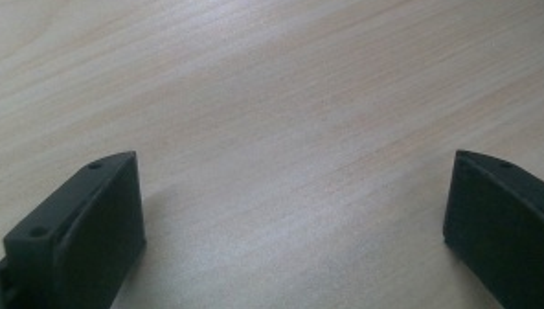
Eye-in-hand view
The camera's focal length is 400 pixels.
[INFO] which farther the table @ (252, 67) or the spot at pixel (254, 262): table @ (252, 67)
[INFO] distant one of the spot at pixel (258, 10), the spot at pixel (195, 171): spot at pixel (258, 10)
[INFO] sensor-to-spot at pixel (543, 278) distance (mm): 70
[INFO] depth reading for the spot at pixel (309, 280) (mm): 104
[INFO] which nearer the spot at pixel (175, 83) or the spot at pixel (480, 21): spot at pixel (175, 83)
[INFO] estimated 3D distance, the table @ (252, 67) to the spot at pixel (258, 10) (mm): 27
